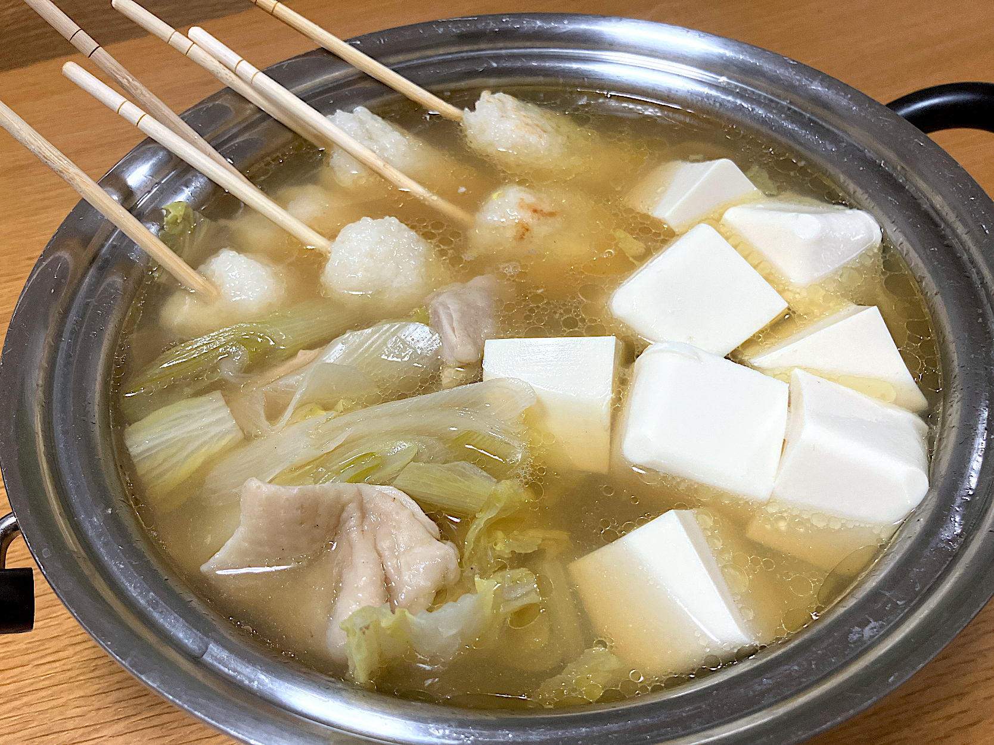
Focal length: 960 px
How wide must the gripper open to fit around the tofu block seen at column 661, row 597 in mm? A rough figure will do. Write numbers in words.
forty-five millimetres
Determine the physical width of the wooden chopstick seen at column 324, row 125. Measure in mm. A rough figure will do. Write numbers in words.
five millimetres
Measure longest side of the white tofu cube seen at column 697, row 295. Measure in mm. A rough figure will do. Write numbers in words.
fifty-five millimetres
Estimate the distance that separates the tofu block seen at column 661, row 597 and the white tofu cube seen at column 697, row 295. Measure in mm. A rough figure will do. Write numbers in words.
ninety-nine millimetres
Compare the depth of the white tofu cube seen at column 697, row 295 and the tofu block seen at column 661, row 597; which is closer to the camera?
the tofu block
